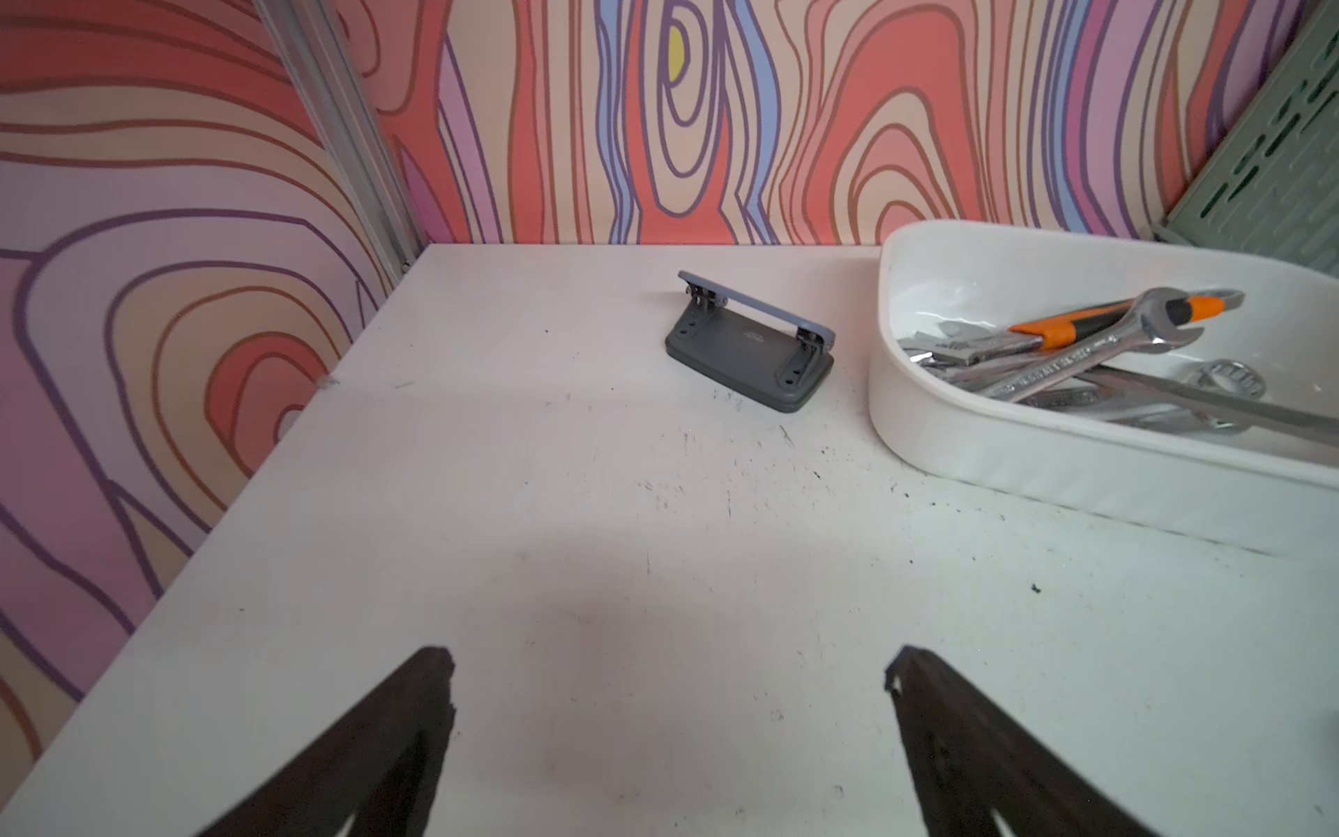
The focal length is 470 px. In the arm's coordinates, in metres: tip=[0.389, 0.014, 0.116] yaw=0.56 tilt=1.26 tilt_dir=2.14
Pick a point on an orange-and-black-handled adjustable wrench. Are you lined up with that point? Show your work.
Orange-and-black-handled adjustable wrench: pixel (1039, 335)
Where the gripper would land if lowered straight down: (677, 785)
Error right in the image ≈ 0.216 m
Error up in the image ≈ 0.193 m
Image right, in the arm's axes = (cos(yaw), sin(yaw)) = (cos(0.56), sin(0.56)) = (0.847, 0.531)
Image up, in the arm's axes = (-sin(yaw), cos(yaw)) = (-0.531, 0.847)
Move = error right × image right + error up × image up = 0.216 × (0.847, 0.531) + 0.193 × (-0.531, 0.847) = (0.080, 0.278) m
Target = tip + move = (0.389, 0.014) + (0.080, 0.278) = (0.469, 0.292) m
Length of the move = √(0.080² + 0.278²) = 0.289 m
Lined up (within 0.02 m)? 0.289 ≥ 0.02, so no
